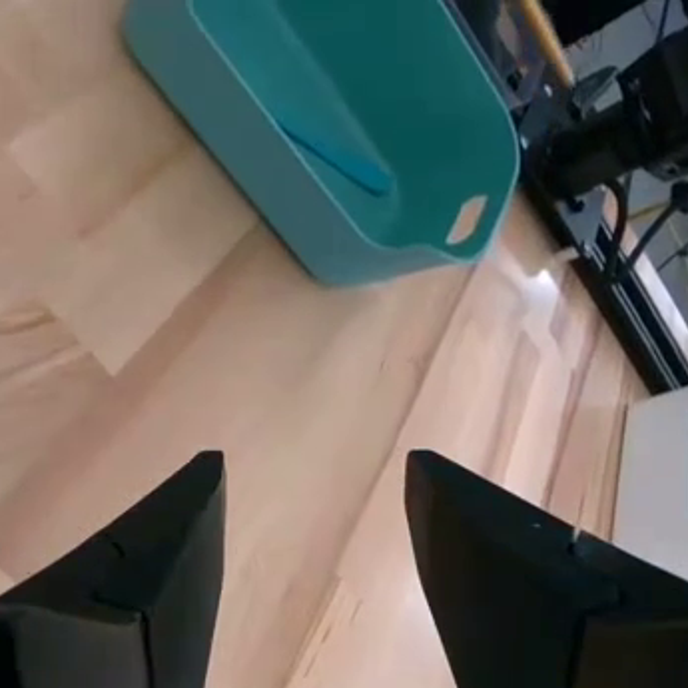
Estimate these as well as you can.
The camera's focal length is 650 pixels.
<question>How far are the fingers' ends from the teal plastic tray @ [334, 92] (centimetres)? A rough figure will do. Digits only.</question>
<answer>33</answer>
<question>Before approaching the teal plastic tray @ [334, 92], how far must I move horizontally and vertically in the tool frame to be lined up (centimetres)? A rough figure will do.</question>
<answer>right: 3, up: 7</answer>
